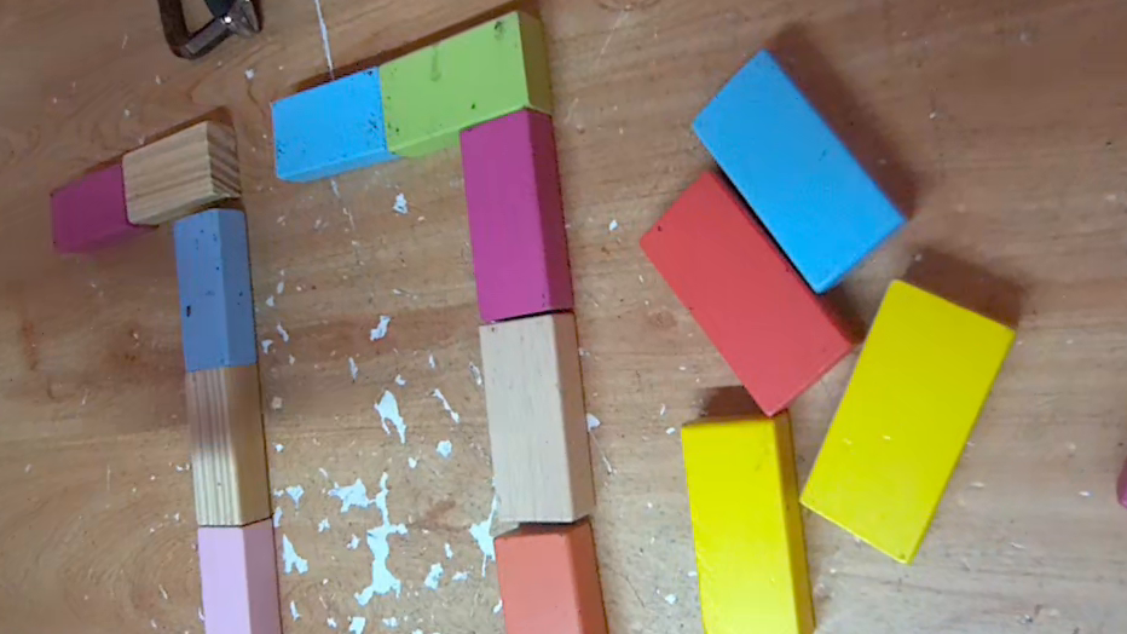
How far into the scene is the light blue block at (329,125), counting from the camera?
(A) 12 inches
(B) 6 inches
-> A
Guess how far the lime green block at (469,79) is from the lens.
(A) 11 inches
(B) 17 inches
-> A
Across, is the magenta block at (514,215) bigger than 2 inches?
(A) Yes
(B) No
-> B
In terms of distance to the camera, which is greater: the plain pale wood block at (535,418) or the pale pink block at (243,606)?
(A) the pale pink block
(B) the plain pale wood block
-> A
